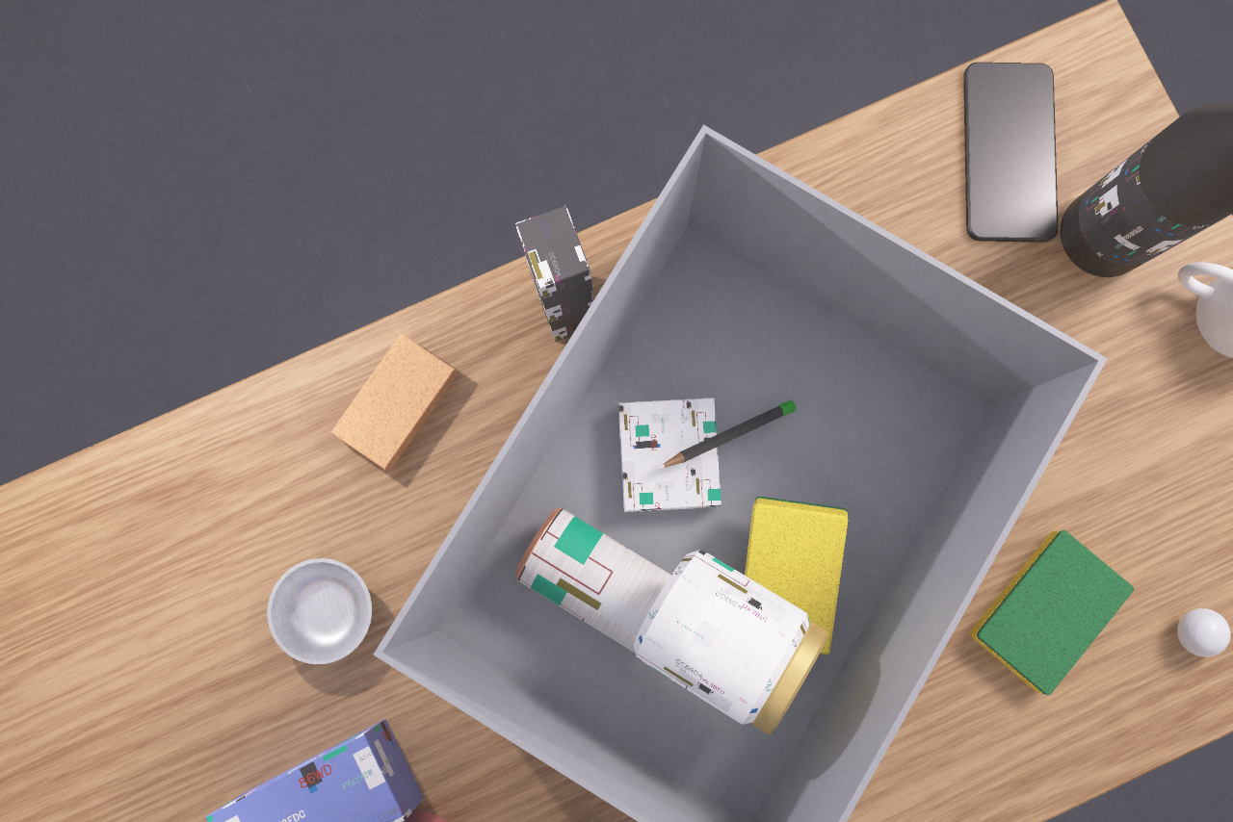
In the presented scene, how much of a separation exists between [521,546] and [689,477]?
0.148m

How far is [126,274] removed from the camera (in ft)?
5.772

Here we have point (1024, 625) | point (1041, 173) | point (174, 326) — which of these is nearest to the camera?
point (1024, 625)

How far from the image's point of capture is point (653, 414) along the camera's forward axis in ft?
3.031

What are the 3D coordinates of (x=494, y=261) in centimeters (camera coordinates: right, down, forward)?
(-18.6, -22.8, 176.0)

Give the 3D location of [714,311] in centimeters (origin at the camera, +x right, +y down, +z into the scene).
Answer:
(8.2, -8.3, 96.3)

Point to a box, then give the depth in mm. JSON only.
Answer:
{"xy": [335, 786], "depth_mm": 842}

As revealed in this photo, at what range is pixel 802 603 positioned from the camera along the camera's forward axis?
0.881m

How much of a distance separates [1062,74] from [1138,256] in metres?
0.192

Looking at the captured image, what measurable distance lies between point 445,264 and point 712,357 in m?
0.889

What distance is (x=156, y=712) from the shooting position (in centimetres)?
92.7

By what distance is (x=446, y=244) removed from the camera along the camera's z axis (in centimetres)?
176.3

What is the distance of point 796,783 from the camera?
2.784 feet

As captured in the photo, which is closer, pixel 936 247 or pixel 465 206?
pixel 936 247

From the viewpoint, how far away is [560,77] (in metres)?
1.796

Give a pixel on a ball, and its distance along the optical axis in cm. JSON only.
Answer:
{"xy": [1203, 632], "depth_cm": 89.6}

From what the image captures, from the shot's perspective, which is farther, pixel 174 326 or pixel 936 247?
pixel 174 326

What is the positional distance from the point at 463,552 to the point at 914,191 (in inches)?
19.27

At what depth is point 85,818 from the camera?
91.6 centimetres
